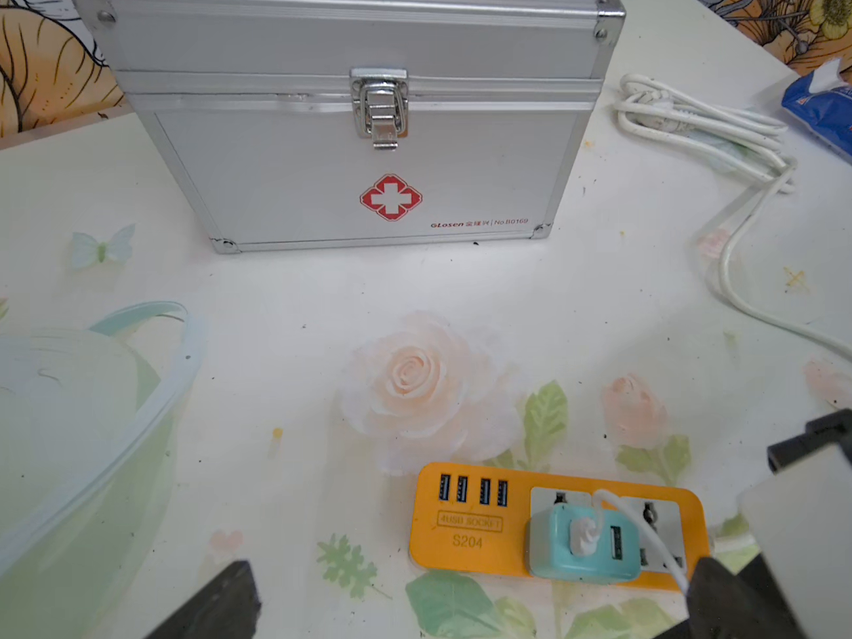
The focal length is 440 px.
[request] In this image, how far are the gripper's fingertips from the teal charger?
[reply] approx. 119 millimetres
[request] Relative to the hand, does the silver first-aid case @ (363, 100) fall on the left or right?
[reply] left
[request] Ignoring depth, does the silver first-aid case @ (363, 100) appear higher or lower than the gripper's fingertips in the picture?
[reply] higher
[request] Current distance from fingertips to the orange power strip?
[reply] approx. 144 millimetres
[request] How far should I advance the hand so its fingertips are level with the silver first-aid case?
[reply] approx. 197 millimetres
